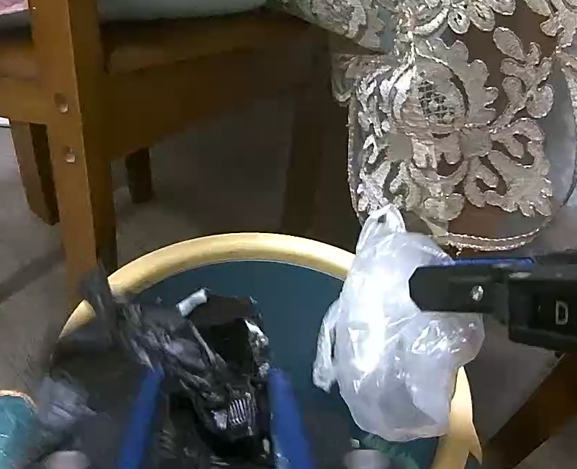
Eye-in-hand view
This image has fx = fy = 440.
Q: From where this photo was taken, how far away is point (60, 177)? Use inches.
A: 11.9 inches
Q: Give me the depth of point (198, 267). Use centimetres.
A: 33.4 centimetres
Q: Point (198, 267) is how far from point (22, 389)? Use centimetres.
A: 35.6 centimetres
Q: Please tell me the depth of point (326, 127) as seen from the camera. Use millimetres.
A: 538 millimetres
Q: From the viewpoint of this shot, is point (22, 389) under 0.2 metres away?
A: No
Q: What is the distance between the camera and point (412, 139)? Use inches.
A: 11.1 inches
